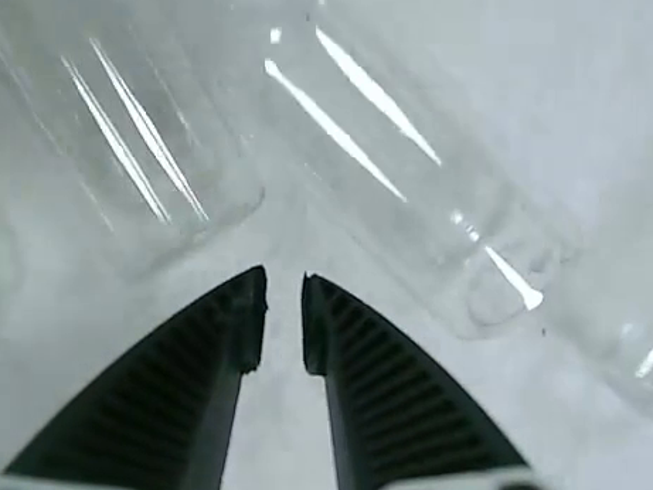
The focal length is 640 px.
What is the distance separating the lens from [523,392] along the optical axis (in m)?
0.199

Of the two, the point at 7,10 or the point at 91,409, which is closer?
the point at 91,409

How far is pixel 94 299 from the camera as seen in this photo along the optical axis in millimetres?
185

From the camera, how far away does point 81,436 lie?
8.9cm

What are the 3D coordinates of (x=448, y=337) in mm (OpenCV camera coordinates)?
(36, 28, 193)

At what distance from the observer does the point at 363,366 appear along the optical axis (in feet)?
0.362

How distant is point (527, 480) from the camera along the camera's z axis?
80 mm

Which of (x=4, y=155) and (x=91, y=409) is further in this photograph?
(x=4, y=155)

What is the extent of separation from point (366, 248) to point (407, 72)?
50mm

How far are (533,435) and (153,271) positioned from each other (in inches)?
4.99

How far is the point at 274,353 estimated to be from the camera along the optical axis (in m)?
0.193

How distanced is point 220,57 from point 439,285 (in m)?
0.090

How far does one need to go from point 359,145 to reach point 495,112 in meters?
0.038

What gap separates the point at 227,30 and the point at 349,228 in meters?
0.063

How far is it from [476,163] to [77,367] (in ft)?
0.429

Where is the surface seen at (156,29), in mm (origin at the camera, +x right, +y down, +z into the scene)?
(-45, -57, 166)

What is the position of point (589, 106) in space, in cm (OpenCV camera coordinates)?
(7.3, -3.8, 17.7)

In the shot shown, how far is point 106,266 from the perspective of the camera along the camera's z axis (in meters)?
0.183

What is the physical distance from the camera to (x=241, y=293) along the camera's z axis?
129mm

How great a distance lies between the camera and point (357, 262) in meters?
0.186

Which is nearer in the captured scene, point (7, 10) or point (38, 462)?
point (38, 462)
